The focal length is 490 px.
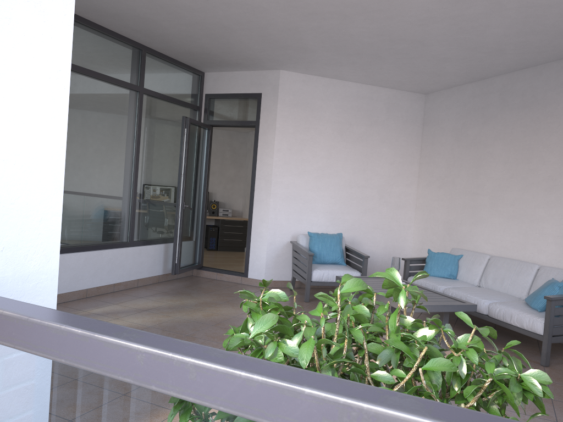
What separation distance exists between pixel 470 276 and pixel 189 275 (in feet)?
12.3

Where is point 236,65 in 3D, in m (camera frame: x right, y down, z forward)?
(-0.58, -1.90, 6.35)

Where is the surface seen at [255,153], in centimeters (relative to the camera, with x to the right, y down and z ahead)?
(-34, -78, 657)

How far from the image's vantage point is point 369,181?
698 centimetres

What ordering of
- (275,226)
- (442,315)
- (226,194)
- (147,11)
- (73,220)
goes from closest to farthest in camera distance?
(442,315) → (147,11) → (73,220) → (275,226) → (226,194)

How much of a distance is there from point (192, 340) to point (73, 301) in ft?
5.64

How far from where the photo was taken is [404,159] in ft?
23.5

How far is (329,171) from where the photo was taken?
675cm

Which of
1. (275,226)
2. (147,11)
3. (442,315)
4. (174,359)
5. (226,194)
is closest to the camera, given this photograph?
(174,359)

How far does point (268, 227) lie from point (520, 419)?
13.1ft

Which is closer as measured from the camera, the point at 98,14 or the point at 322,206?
the point at 98,14

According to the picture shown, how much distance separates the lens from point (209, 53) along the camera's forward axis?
5.90m

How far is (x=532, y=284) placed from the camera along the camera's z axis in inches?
194

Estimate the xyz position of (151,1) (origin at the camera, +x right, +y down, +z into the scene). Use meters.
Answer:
(-1.16, -1.87, 4.35)

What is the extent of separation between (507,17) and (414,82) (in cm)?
245

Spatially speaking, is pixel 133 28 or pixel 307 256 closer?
pixel 133 28

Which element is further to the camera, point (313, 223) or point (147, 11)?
point (313, 223)

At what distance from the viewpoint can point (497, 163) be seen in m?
5.81

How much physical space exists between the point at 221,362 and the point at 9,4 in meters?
0.88

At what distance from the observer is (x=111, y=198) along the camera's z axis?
5536 millimetres

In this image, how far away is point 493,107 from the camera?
593 cm

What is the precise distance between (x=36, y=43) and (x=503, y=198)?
5598 mm

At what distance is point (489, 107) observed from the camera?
19.6ft
